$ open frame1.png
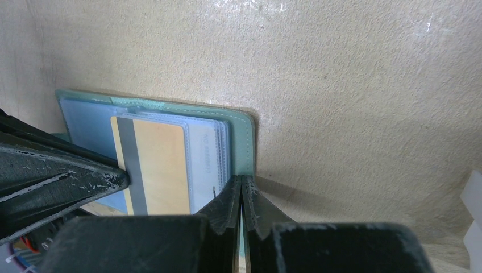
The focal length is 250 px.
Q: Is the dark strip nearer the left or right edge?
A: left
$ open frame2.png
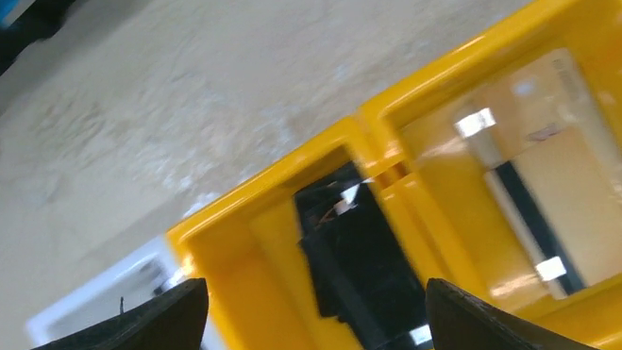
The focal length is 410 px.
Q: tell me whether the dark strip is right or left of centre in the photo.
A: right
